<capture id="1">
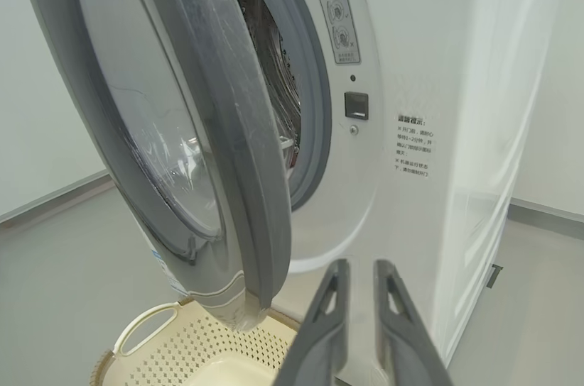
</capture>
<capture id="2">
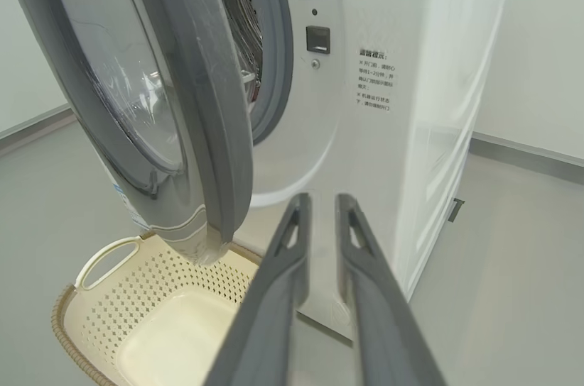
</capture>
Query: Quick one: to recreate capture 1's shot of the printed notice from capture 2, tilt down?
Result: no
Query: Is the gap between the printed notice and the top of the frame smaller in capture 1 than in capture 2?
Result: no
